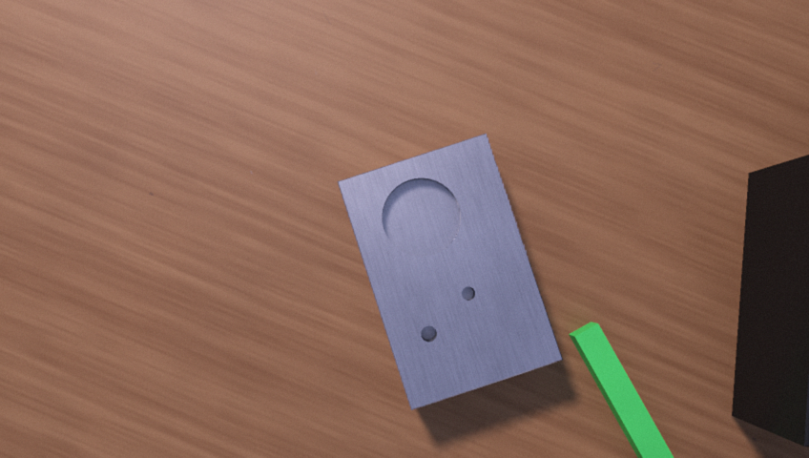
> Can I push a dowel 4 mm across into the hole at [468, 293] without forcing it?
Yes.
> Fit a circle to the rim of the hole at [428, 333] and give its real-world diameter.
Approx. 7 mm.
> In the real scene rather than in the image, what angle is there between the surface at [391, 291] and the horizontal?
Approx. 0°.
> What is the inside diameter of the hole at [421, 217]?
Approx. 36 mm.
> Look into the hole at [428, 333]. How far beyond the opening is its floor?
Approx. 14 mm.
